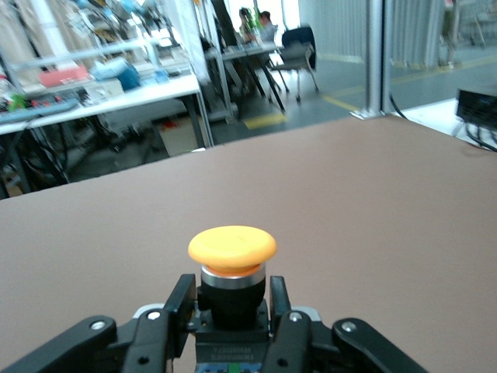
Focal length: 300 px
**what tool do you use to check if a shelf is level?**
a spirit level

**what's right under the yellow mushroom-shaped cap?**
a silver metal ring

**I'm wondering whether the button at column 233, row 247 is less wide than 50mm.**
Yep

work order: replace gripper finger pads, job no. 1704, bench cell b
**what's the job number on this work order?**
1704

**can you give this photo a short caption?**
gripper holding a yellow-topped push button

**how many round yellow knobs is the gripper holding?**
it's holding one.

